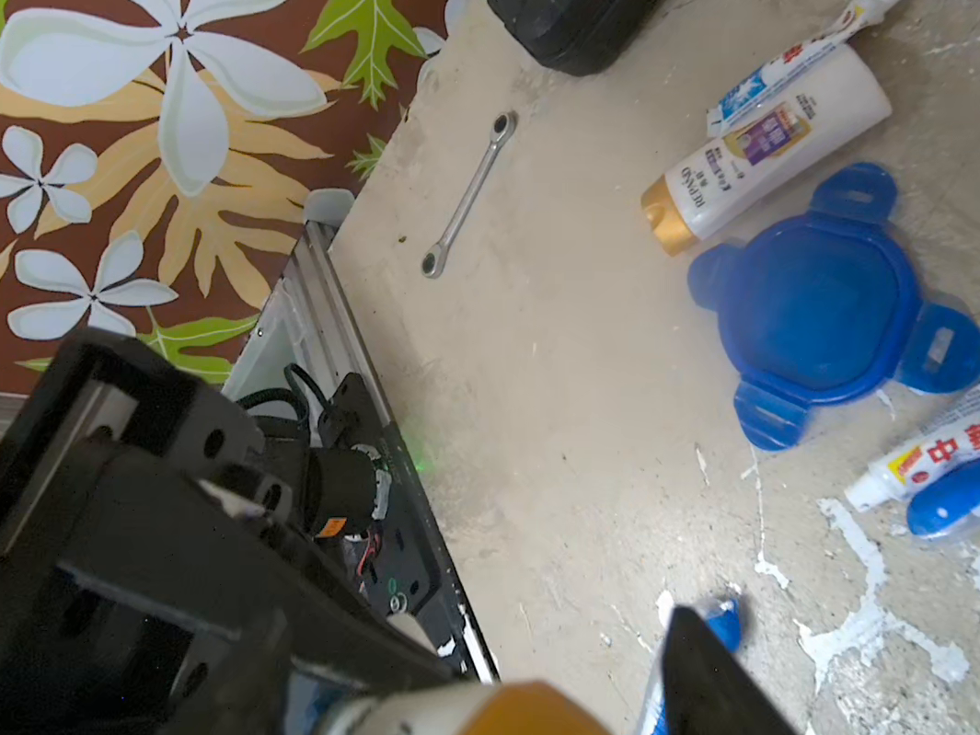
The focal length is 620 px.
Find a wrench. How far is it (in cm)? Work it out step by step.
Pixel: (433, 263)
Endpoints: (427, 277), (510, 111)
Span in the image = √((510 - 427)² + (277 - 111)²) = 186 px
Physical span ≈ 14.0 cm
Distance from the camera = focal length × physical span / span in the image = 620 × 14.0 / 186 = 46.7 cm
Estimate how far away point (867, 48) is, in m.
0.301
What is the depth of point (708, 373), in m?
0.329
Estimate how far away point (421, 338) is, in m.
0.513
